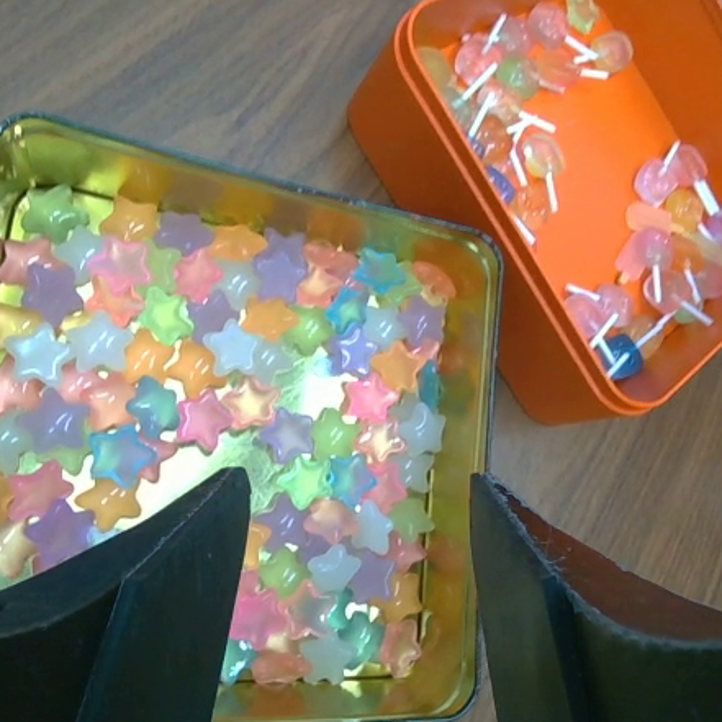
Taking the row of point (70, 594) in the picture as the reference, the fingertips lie above it.
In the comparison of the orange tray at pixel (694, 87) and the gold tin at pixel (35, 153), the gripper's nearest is the gold tin.
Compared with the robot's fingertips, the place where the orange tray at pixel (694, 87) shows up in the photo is higher.
